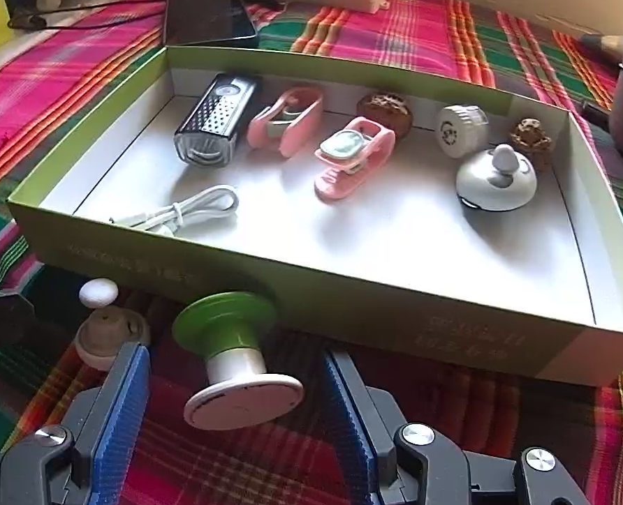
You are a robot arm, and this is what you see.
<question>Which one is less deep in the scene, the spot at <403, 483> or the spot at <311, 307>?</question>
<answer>spot at <403, 483></answer>
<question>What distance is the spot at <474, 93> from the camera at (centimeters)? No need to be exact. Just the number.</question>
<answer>21</answer>
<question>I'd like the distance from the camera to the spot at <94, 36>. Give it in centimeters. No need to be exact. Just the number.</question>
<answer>33</answer>
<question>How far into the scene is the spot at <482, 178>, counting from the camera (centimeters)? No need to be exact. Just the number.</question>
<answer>18</answer>
